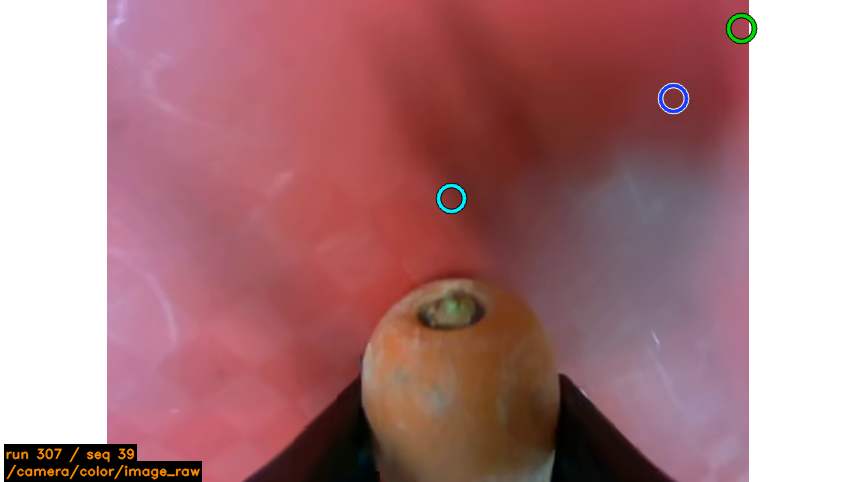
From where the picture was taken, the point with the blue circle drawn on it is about 8.7 cm away.
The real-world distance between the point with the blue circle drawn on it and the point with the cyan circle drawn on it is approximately 5.2 cm.
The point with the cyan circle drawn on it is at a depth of 8.6 cm.
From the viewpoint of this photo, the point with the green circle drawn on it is 8.4 cm away.
